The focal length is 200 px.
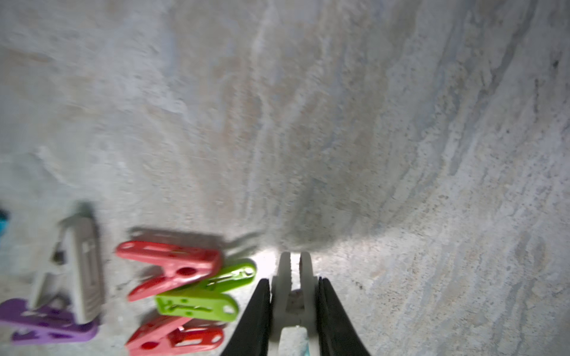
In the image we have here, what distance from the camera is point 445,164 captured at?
11.4cm

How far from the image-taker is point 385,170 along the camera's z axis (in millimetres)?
114

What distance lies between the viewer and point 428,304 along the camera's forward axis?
0.423ft

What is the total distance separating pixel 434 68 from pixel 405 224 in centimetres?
8.1

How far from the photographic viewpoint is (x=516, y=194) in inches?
4.60

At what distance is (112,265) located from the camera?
0.406 ft

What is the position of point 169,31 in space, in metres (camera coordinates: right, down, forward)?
(-0.060, -0.068, 0.101)

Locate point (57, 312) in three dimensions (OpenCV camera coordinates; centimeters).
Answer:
(-13.9, 7.6, 12.1)

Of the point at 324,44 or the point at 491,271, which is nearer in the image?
the point at 324,44

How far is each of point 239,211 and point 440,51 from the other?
0.442ft

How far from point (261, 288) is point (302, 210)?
4.6 cm

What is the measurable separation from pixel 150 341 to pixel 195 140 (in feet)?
0.394

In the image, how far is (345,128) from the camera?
0.110 meters

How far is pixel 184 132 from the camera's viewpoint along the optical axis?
0.110 metres

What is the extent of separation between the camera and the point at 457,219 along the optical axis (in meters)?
0.119

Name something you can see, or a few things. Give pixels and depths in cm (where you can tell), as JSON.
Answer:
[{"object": "green clothespin", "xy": [203, 296], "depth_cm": 10.4}, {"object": "white clothespin", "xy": [286, 271]}]

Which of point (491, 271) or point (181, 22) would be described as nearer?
point (181, 22)
